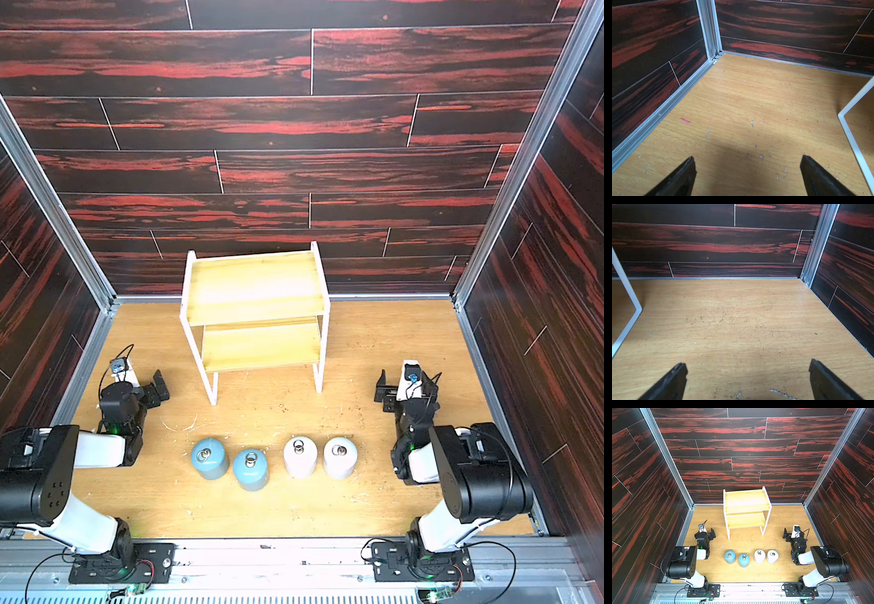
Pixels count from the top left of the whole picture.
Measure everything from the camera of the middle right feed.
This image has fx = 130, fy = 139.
For alignment with the shelf leg at [618, 342], what lateral step should the arm take? No need to be exact. left: 230mm
What's the approach distance from the fingertips to the shelf leg at [618, 342]? No need to be exact. 109mm
